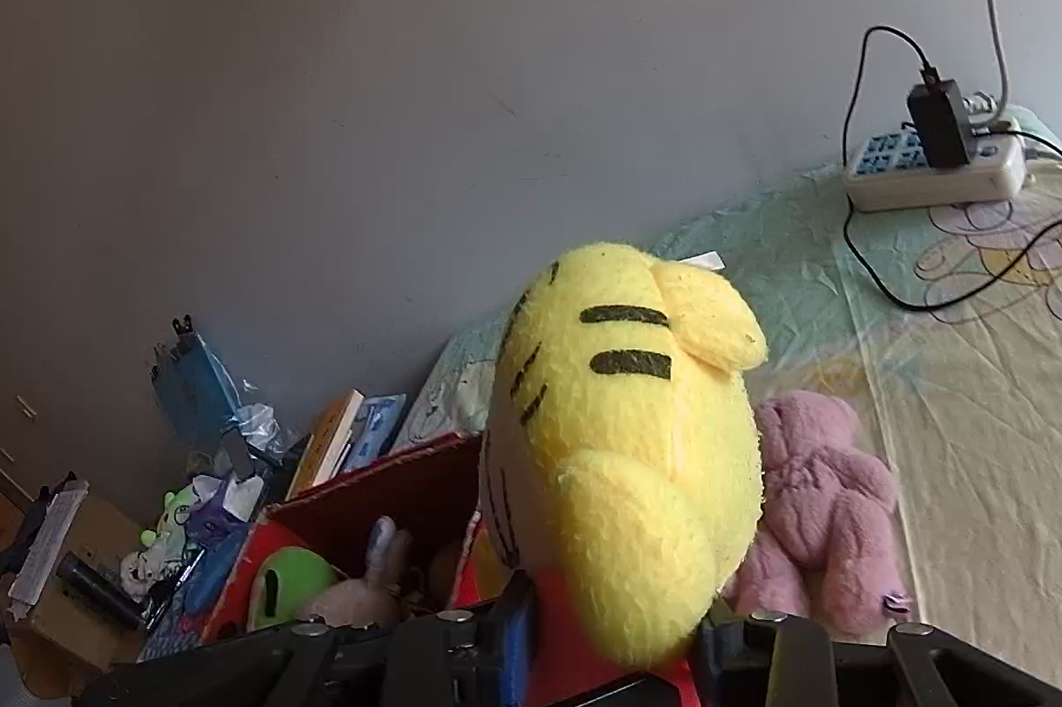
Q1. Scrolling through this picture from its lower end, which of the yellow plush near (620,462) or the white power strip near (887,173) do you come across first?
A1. the yellow plush

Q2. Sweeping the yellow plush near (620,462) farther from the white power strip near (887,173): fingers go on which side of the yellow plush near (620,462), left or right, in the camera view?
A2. right

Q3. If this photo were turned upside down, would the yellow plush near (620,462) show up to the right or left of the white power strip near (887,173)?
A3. right

